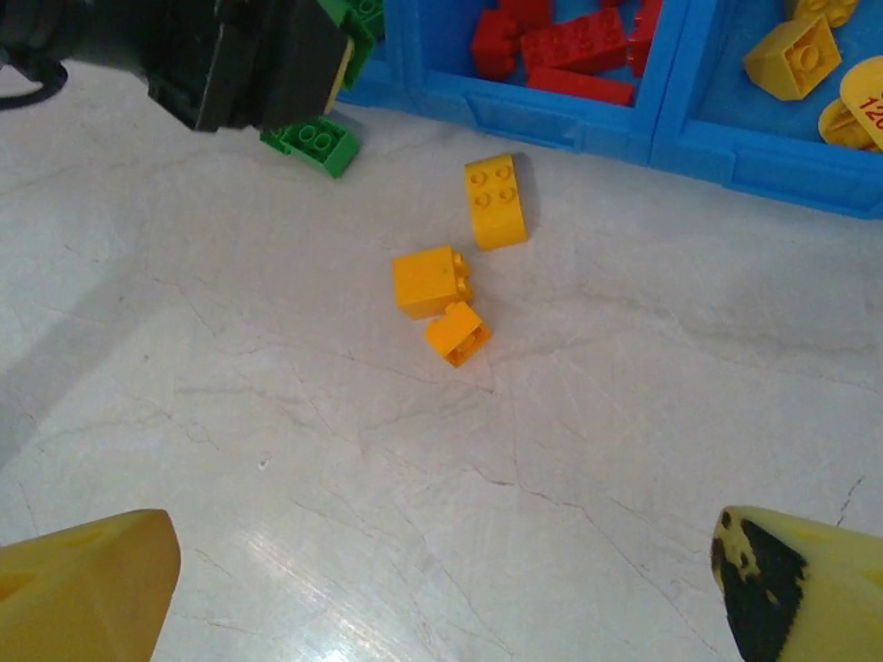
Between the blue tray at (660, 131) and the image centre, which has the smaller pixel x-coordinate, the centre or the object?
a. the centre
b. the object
a

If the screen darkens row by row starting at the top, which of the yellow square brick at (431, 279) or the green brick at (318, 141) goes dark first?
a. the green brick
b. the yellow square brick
a

